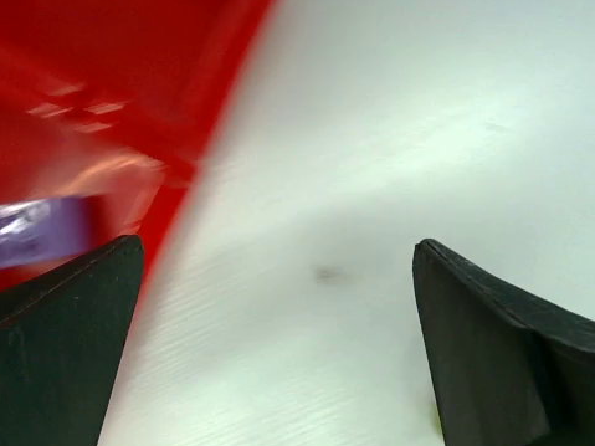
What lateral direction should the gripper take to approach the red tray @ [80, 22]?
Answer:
Left.
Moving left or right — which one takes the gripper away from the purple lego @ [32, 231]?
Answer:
Right.
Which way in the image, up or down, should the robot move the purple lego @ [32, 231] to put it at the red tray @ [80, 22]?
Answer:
Up.
